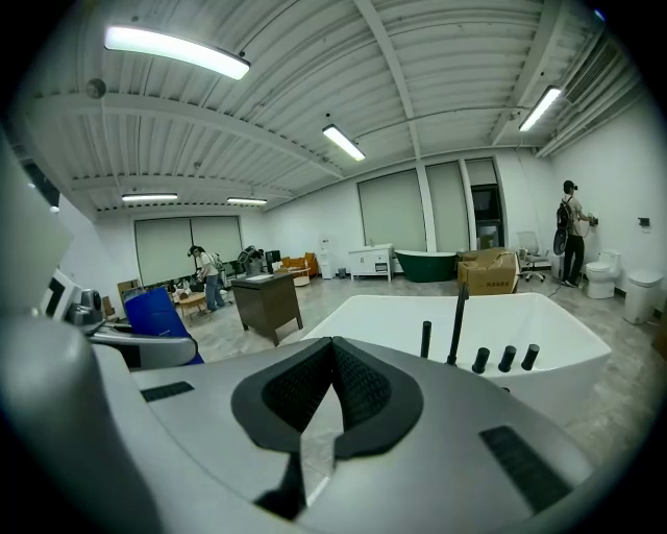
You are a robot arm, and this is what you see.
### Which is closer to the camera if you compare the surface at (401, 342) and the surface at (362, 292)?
The surface at (401, 342), it seems.

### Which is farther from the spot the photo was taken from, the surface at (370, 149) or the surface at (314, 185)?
The surface at (314, 185) is more distant.

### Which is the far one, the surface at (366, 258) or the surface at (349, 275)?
The surface at (349, 275) is the farther one.

